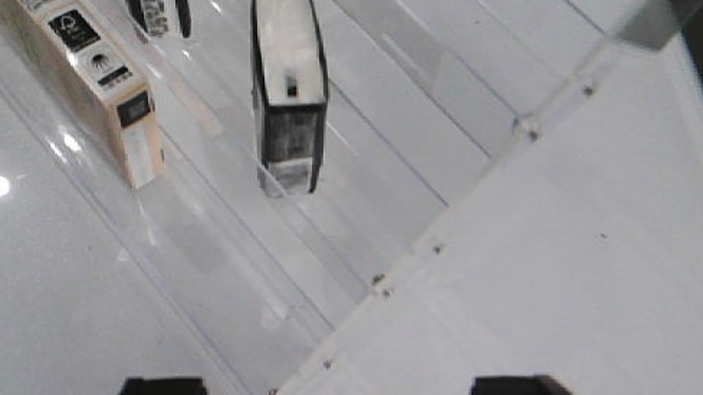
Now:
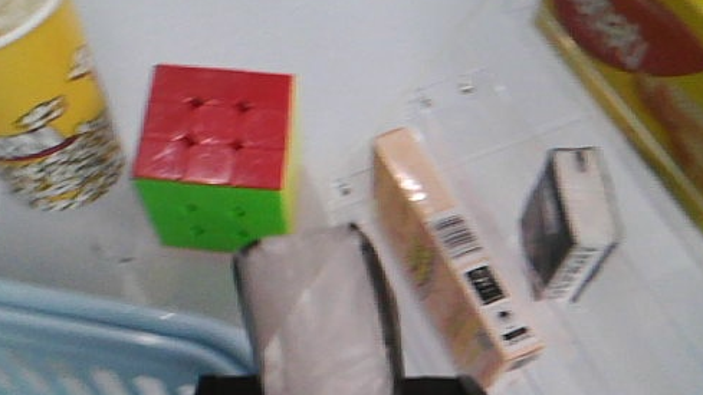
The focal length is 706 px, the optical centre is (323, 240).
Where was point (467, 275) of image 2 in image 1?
[53, 23]
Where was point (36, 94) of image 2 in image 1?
out of view
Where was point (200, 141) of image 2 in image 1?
out of view
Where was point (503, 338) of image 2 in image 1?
[99, 85]
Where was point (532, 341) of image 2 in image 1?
[132, 80]
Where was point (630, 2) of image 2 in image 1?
out of view
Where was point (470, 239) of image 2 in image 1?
out of view
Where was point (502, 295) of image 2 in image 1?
[95, 37]
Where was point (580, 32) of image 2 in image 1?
out of view
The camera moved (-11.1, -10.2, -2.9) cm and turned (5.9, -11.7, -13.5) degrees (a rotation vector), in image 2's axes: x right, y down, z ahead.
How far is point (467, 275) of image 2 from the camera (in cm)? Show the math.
In image 1: (53, 23)
Lens distortion: small
Without the rotation = (53, 23) rotated by (-5.9, 11.7, 13.5) degrees = (257, 72)
Disparity in x = 257 - 467 = -210 px
Pixels from centre = 257 - 323 = -66 px
Depth = (focal length * move right - pixels from centre * move ahead) / disparity = (706 * (-11.1) - (-66) * (-2.9)) / (-210) = (-7836.6 - 191.4) / (-210) = -8028 / (-210) = 38.2 cm
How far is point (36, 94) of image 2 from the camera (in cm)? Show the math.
In image 1: out of view, so can't triangulate
Estimated depth ≈ 38.2 cm
